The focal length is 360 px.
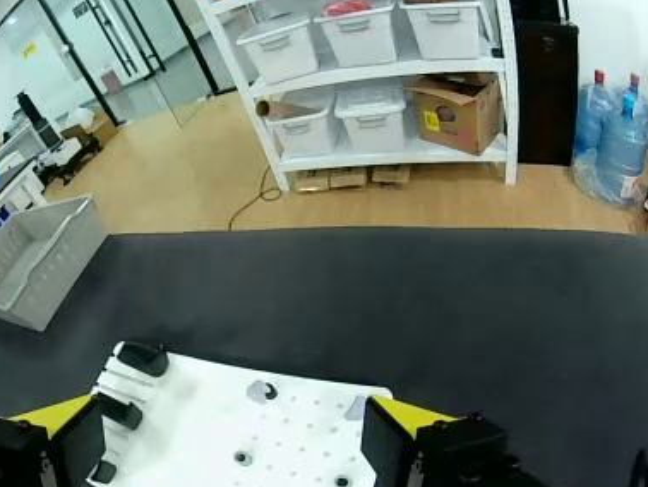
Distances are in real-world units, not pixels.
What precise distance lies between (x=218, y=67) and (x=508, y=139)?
2986mm

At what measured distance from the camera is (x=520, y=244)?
33.5cm

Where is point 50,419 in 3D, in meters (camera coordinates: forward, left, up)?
(0.066, 0.069, -0.046)

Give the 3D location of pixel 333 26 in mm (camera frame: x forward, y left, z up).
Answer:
(1180, -76, 803)

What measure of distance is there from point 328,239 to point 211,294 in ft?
0.471

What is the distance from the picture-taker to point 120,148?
323.5cm

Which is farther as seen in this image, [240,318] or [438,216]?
[438,216]

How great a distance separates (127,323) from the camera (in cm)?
38.2

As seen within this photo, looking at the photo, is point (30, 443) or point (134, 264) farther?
point (134, 264)

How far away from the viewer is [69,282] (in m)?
0.459

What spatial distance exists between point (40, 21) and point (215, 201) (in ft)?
12.751

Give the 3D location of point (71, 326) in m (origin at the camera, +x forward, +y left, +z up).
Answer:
(0.399, 0.341, -0.111)

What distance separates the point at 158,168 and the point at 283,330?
2.616 meters

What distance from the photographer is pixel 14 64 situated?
3180 millimetres

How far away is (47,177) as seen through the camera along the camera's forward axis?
3201 millimetres

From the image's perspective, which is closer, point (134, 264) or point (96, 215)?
point (134, 264)

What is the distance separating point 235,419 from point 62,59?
499.7 cm

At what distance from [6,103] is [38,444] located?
5.487 meters

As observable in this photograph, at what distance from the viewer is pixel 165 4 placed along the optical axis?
9.058 ft

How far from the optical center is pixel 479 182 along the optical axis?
1.568m

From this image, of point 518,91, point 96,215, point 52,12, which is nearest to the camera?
point 96,215

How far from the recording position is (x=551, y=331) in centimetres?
26.1

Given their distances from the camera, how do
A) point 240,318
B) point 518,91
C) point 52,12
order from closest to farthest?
1. point 240,318
2. point 518,91
3. point 52,12
